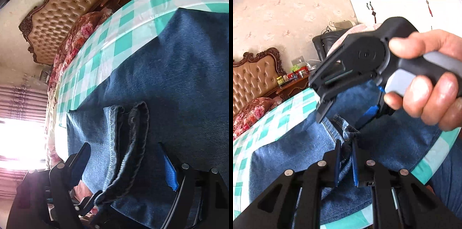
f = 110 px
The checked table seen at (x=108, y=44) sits 265 mm from the camera.
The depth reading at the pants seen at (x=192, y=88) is 88 mm.
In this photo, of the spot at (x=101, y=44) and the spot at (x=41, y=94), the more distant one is the spot at (x=41, y=94).
